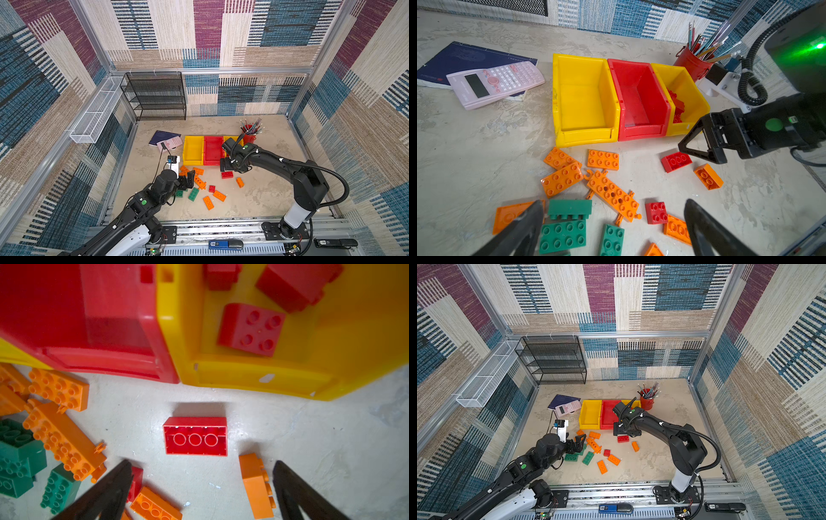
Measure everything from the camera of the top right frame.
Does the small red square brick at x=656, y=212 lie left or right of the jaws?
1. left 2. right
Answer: 2
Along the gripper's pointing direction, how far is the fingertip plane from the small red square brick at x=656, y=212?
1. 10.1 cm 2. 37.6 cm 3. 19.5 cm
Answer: 1
